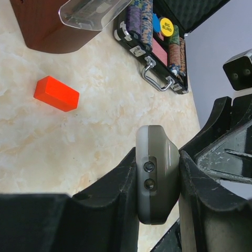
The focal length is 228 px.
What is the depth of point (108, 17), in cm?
30.8
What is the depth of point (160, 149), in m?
0.109
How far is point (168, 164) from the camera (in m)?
0.108
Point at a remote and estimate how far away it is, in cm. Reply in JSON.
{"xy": [157, 183], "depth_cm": 10.5}
